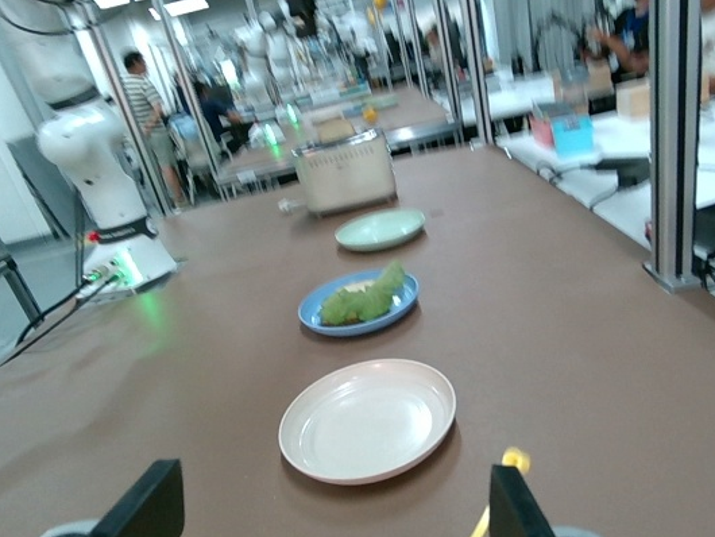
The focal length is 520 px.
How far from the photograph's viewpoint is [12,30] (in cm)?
103.5

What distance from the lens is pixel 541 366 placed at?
23.83 inches

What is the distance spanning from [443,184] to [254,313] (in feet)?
2.36

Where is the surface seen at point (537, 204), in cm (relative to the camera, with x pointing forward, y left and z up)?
(111.5, -38.8, 13.8)

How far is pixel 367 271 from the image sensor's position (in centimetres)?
92.3

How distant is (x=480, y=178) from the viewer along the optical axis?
140.7cm

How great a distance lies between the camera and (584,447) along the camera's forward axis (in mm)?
478

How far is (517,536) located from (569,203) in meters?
1.06

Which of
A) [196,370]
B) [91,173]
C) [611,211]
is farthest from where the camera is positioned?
[91,173]

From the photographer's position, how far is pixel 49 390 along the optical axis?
2.787 feet

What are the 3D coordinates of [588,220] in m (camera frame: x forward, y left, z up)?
(0.973, -0.437, 0.091)

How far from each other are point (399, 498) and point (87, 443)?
0.45 meters

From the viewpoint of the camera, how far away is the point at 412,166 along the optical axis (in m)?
1.72

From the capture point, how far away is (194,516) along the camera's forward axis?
51.7 centimetres

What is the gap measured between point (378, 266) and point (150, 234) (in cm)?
57.1

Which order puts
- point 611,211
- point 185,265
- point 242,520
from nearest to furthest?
point 242,520 → point 611,211 → point 185,265

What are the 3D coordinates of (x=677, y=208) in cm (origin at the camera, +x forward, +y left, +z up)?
(66.9, -42.0, 7.9)

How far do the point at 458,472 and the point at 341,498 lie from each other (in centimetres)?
11.3

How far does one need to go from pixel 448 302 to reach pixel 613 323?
0.24 metres

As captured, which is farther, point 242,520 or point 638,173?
point 638,173

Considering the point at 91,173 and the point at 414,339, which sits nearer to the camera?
the point at 414,339

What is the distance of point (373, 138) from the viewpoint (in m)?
1.32

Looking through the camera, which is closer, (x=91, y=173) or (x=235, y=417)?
(x=235, y=417)
